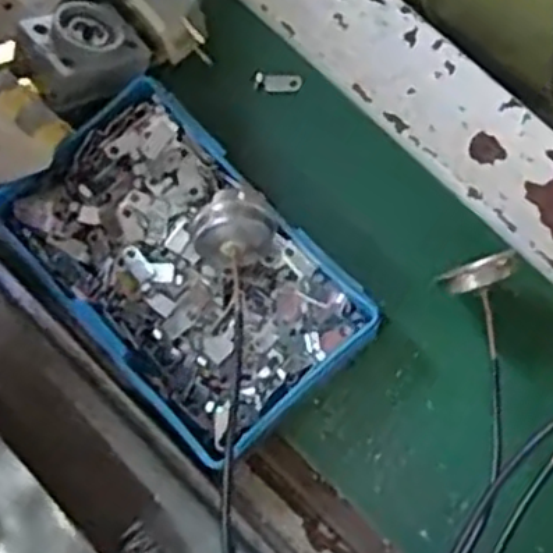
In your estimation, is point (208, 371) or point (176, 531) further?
point (208, 371)

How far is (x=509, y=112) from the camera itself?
1.000ft

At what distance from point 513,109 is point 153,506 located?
0.179m

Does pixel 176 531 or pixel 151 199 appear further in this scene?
pixel 151 199

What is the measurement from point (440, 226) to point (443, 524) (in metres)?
0.099

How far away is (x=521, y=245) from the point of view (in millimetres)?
295

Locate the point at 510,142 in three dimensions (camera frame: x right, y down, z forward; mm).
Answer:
(82, -47, 303)

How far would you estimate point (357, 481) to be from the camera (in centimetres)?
28.8

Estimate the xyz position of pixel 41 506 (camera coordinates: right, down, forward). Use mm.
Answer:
(-62, 61, 237)

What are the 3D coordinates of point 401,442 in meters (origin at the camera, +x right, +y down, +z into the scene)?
(0.041, 0.055, 0.288)

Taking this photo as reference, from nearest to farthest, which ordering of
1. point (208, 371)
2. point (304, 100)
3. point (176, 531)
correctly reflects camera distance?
point (176, 531), point (208, 371), point (304, 100)

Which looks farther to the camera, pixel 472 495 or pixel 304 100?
pixel 304 100

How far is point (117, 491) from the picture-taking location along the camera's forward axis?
0.259 m

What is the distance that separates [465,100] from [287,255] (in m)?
0.086

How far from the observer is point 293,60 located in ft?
1.037

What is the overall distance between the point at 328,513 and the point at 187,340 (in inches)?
2.86

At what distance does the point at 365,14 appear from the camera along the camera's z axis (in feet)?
1.039

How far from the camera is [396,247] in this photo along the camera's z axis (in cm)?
30.2

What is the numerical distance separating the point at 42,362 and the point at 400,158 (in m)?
0.137

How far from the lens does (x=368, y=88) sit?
310 mm

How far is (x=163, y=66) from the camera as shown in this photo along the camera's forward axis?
0.321m

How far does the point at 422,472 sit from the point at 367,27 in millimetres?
158

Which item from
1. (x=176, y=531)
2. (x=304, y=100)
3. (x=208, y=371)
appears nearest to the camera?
(x=176, y=531)
